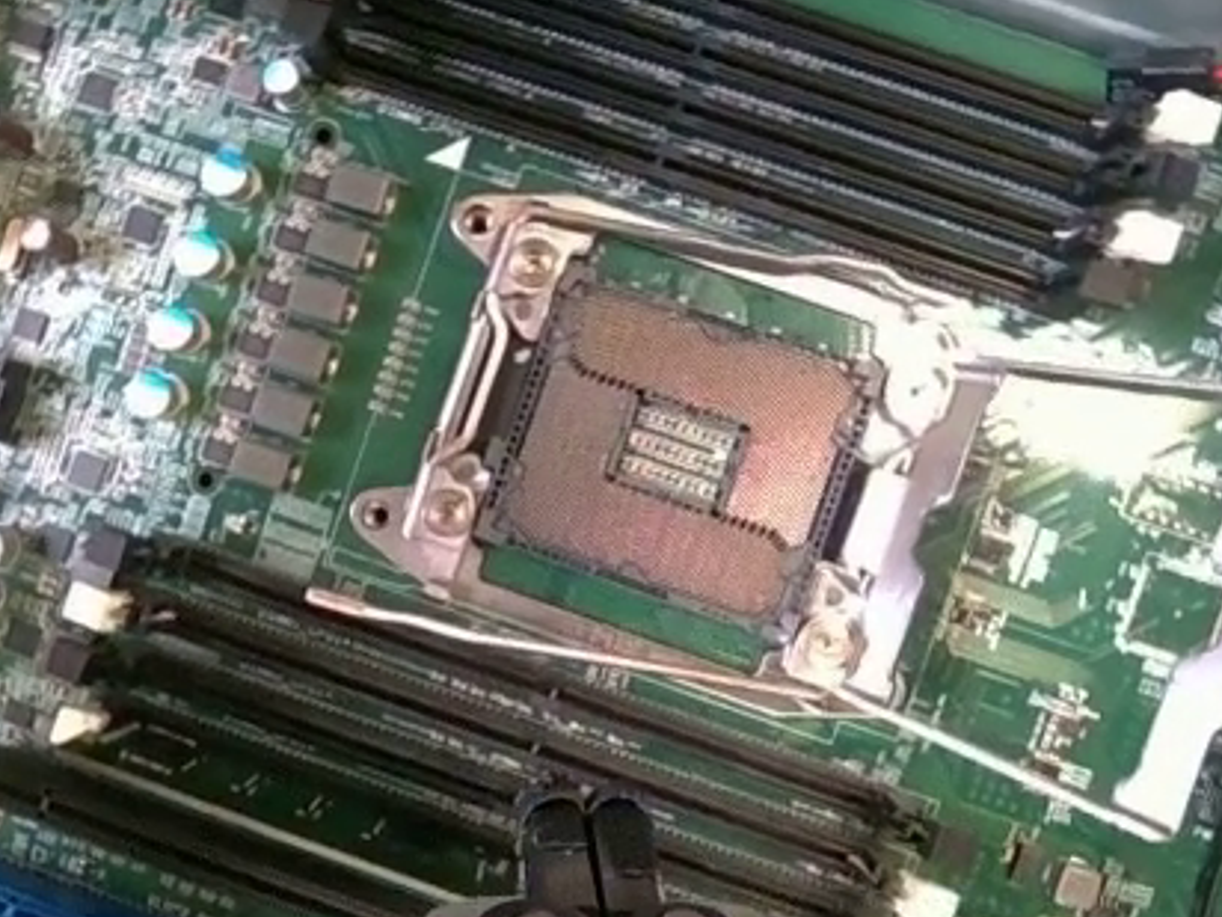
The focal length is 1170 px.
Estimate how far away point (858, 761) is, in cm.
20.6
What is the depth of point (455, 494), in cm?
20.5
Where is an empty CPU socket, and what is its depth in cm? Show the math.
Location: (662, 437)
Edges: (518, 405), (839, 501)
Span in the image = √((839 − 518)² + (501 − 405)²) = 335 px
Physical span ≈ 5.9 cm
Distance from the camera = focal length × physical span / span in the image = 1170 × 5.9 / 335 = 20.6 cm
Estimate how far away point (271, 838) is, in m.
0.208
